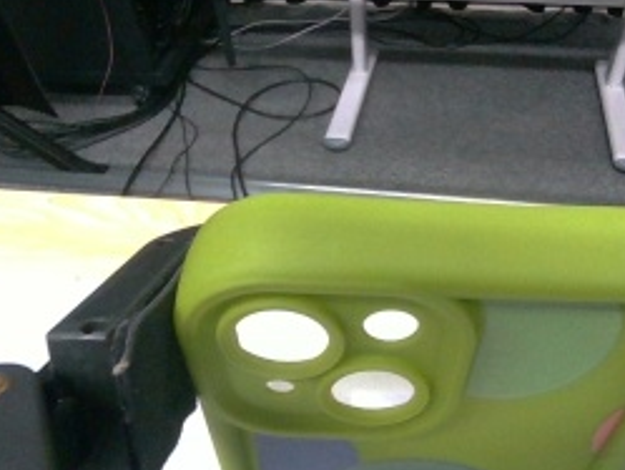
What's the straight distance from point x=432, y=192 over to the green phone case at pixel x=448, y=353? (Unit: m) Round it. Reply in plain English.

My estimate is 1.30 meters.

Give me the range from the camera to point x=149, y=33. (Unit: m) Round it. Reply in plain English.

I'd say 1.56 meters.

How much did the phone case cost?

Can't tell from the photo.

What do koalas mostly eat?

Koalas mostly eat eucalyptus leaves.

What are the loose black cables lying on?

The grey carpeted floor.

Need the farther of point x=432, y=192 and point x=58, y=202 from the camera. Reply in plain English.

Point x=432, y=192 is more distant.

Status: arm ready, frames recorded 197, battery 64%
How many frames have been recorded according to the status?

197 frames.

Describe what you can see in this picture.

A green phone case with camera cutouts is held up by a dark gripper over a pale surface, with black cables and light-colored legs on a grey carpet behind it.

What's the z-distance of the green phone case at pixel x=448, y=353 from the camera? (Unit: m) Round it. Reply in plain English.

Roughly 0.07 meters from the viewpoint.

